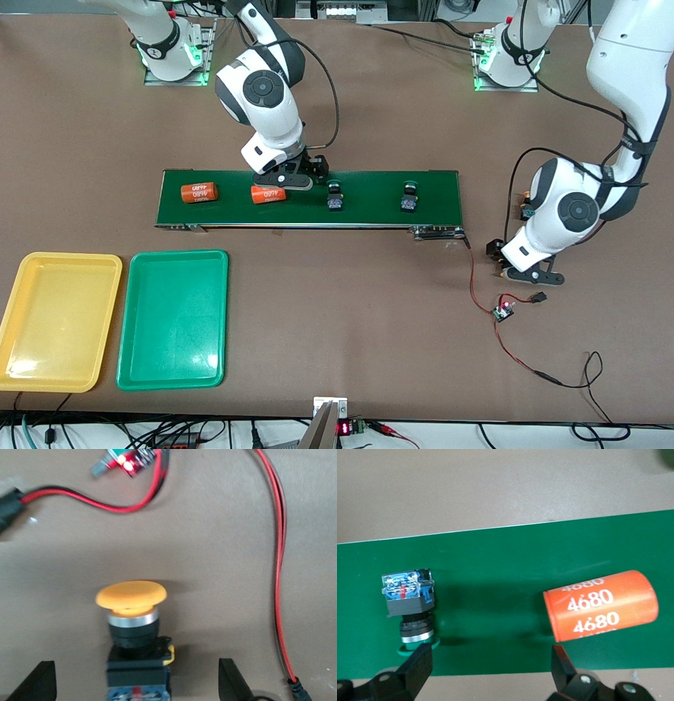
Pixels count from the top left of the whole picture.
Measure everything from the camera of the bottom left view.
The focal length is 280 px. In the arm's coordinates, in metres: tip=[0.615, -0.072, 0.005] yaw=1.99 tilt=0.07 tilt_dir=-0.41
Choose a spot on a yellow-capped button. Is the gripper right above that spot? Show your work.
Yellow-capped button: at (132, 655)
Going straight down, the gripper lands at: (138, 666)
Gap right in the picture ≈ -0.002 m
Gap up in the picture ≈ 0.011 m
Picture right, in the arm's axes = (cos(yaw), sin(yaw)) = (cos(1.99), sin(1.99)) = (-0.407, 0.913)
Picture up, in the arm's axes = (-sin(yaw), cos(yaw)) = (-0.913, -0.407)
Move = gap right * picture right + gap up * picture up = -0.002 * (-0.407, 0.913) + 0.011 * (-0.913, -0.407) = (-0.009, -0.006) m
New position = tip + move = (0.615, -0.072) + (-0.009, -0.006) = (0.606, -0.078) m
Distance to move = sqrt((-0.009)^2 + (-0.006)^2) = 0.011 m
Lined up (within 0.02 m)? 0.011 < 0.02, so yes
